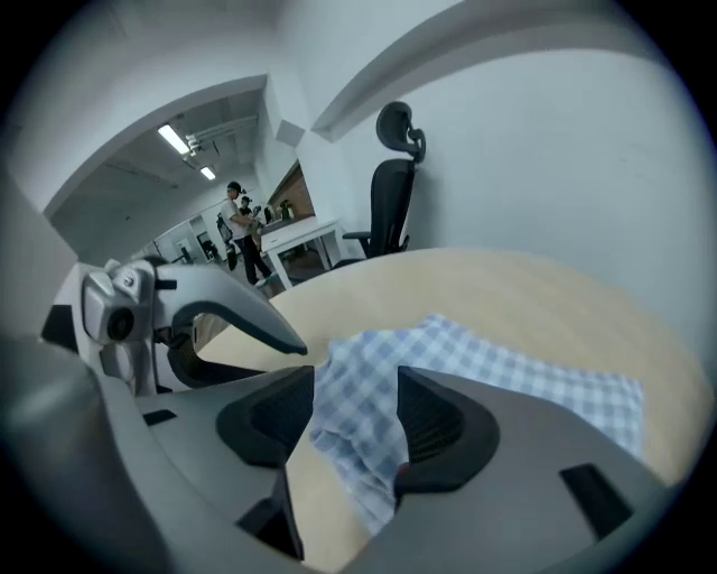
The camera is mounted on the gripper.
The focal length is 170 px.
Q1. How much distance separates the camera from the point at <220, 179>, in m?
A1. 3.68 m

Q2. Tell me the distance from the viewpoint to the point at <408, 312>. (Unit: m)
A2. 0.24 m

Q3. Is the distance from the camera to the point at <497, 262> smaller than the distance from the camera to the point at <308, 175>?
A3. yes

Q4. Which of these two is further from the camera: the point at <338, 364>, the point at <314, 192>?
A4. the point at <314, 192>

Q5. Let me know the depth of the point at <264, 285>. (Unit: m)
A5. 2.50 m

